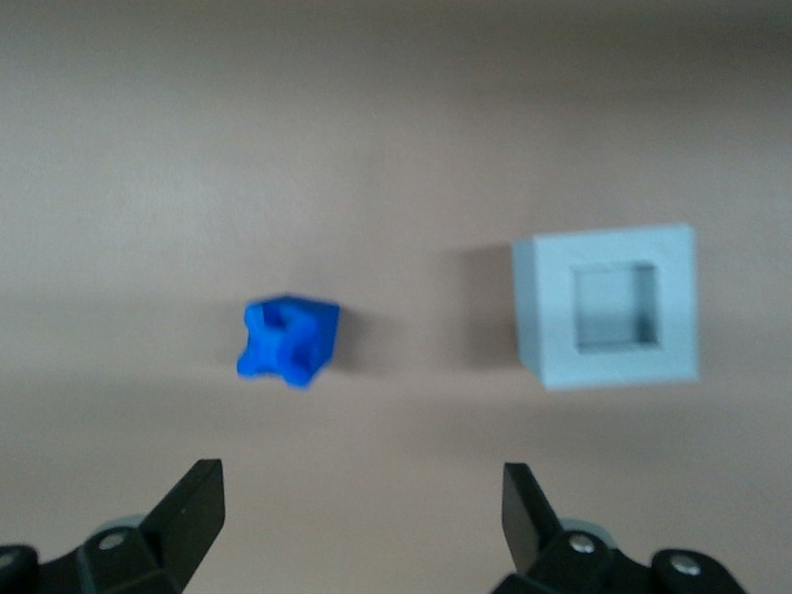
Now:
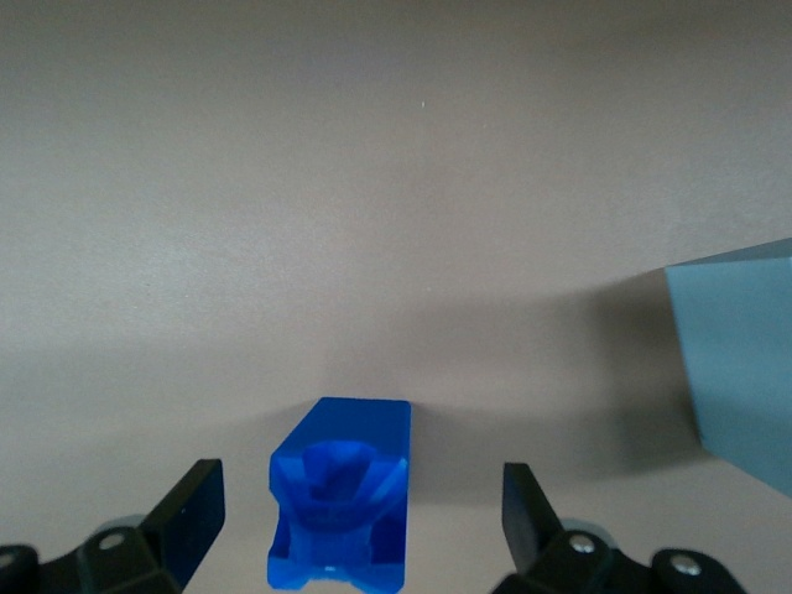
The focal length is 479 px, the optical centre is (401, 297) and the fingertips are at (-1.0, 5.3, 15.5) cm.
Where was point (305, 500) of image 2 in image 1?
[261, 327]
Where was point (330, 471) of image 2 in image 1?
[278, 319]
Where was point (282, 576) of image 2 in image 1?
[245, 365]
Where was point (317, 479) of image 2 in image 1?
[270, 322]
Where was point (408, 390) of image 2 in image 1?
[339, 296]
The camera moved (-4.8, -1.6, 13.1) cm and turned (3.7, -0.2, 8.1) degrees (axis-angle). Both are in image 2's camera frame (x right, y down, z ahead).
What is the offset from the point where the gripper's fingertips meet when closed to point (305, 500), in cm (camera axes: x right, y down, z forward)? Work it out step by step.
Same point in image 1: (261, 327)
Lens distortion: small
With the camera's turn undone = (261, 327) rotated by (-3.7, 0.2, -8.1) degrees = (270, 378)
Shift in y = 378 - 500 = -122 px
Pixels from centre = 378 - 297 = 81 px
Depth = (focal length * move down - pixels from centre * move ahead) / shift = (479 * (-1.6) - 81 * 13.1) / (-122) = (-766.4 - 1061.1) / (-122) = -1827.5 / (-122) = 15.0 cm
Right of the camera = (x - centre x) * depth / focal length = (305 - 401) * 15.0 / 479 = -3.0 cm
Down from the camera = (y - centre y) * depth / focal length = (500 - 297) * 15.0 / 479 = 6.4 cm
Offset = (right, down, depth) - fingertips = (-3.0, 6.4, 15.0) - (-1.0, 5.3, 15.5) = (-2.0, 1.1, -0.5) cm
Between the fingers? maybe
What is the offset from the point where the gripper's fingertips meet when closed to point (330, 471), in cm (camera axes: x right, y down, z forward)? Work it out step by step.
Same point in image 1: (278, 319)
Lens distortion: small
With the camera's turn undone = (278, 319) rotated by (-3.7, 0.2, -8.1) degrees = (286, 367)
Shift in y = 367 - 471 = -104 px
Pixels from centre = 367 - 297 = 70 px
Depth = (focal length * move down - pixels from centre * move ahead) / shift = (479 * (-1.6) - 70 * 13.1) / (-104) = (-766.4 - 917) / (-104) = -1683.4 / (-104) = 16.2 cm
Right of the camera = (x - centre x) * depth / focal length = (330 - 401) * 16.2 / 479 = -2.4 cm
Down from the camera = (y - centre y) * depth / focal length = (471 - 297) * 16.2 / 479 = 5.9 cm
Offset = (right, down, depth) - fingertips = (-2.4, 5.9, 16.2) - (-1.0, 5.3, 15.5) = (-1.4, 0.6, 0.7) cm
Between the fingers? maybe
